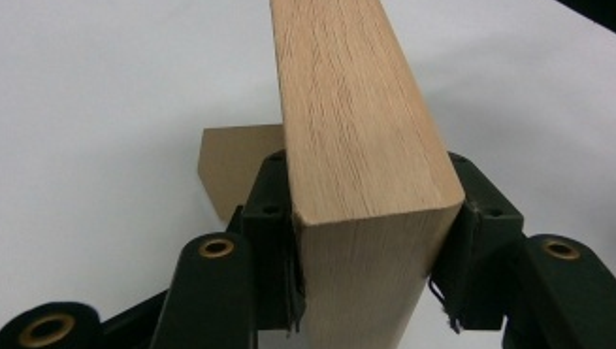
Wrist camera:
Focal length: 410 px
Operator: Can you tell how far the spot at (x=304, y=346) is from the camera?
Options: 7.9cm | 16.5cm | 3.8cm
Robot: 16.5cm
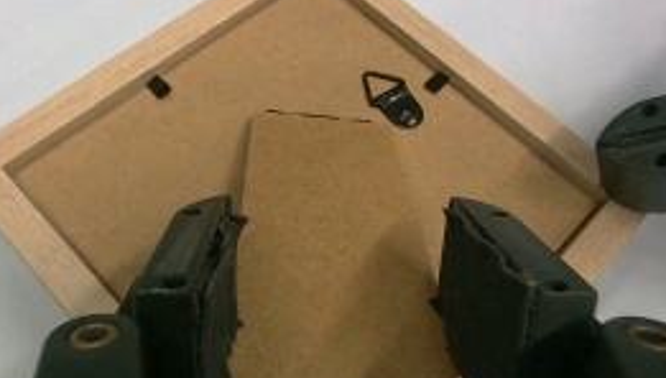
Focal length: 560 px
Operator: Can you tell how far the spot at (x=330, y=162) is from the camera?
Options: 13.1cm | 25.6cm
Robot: 13.1cm
